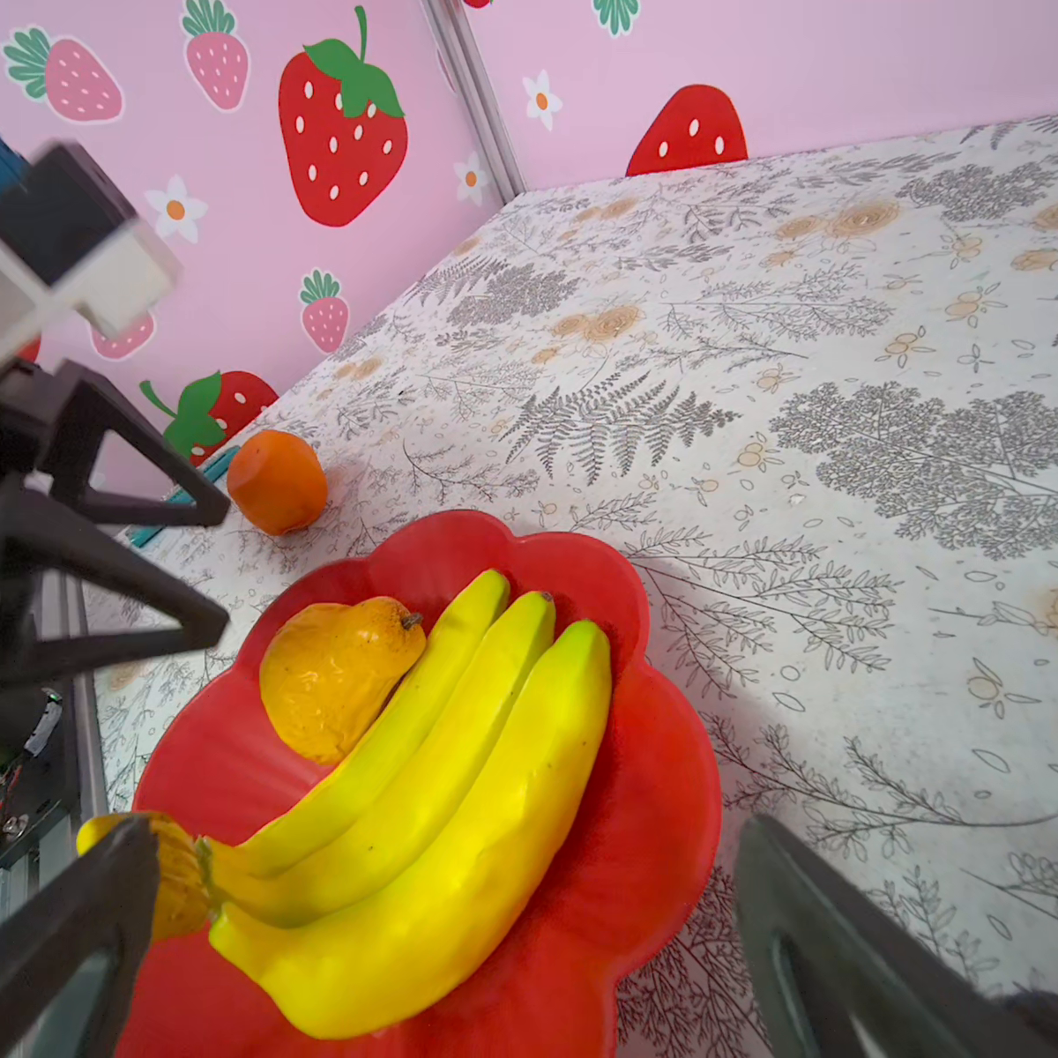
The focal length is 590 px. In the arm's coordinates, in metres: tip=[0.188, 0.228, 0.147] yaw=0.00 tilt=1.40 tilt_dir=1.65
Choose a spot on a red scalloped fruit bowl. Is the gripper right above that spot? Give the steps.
Red scalloped fruit bowl: at (612, 901)
Where the gripper would land: (601, 1021)
Gap right in the picture: about 0.004 m
Gap up in the picture: about 0.033 m
Picture right, in the arm's axes = (cos(yaw), sin(yaw)) = (cos(0.00), sin(0.00)) = (1.000, 0.000)
Picture up, in the arm's axes = (-sin(yaw), cos(yaw)) = (0.000, 1.000)
Move = gap right * picture right + gap up * picture up = 0.004 * (1.000, 0.000) + 0.033 * (0.000, 1.000) = (0.004, 0.033) m
Goal = tip + move = (0.188, 0.228) + (0.004, 0.033) = (0.192, 0.261) m
Length of the move = sqrt(0.004^2 + 0.033^2) = 0.033 m
Lined up (within 0.02 m)? 0.033 >= 0.02, so no
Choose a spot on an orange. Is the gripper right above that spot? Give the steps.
Orange: at (277, 482)
Where the gripper would land: (601, 1021)
Gap right in the picture: about -0.182 m
Gap up in the picture: about 0.323 m
Picture right, in the arm's axes = (cos(yaw), sin(yaw)) = (cos(0.00), sin(0.00)) = (1.000, 0.000)
Picture up, in the arm's axes = (-sin(yaw), cos(yaw)) = (0.000, 1.000)
Move = gap right * picture right + gap up * picture up = -0.182 * (1.000, 0.000) + 0.323 * (0.000, 1.000) = (-0.182, 0.323) m
Goal = tip + move = (0.188, 0.228) + (-0.182, 0.323) = (0.006, 0.551) m
Length of the move = sqrt((-0.182)^2 + 0.323^2) = 0.371 m
Lined up (within 0.02 m)? 0.371 >= 0.02, so no
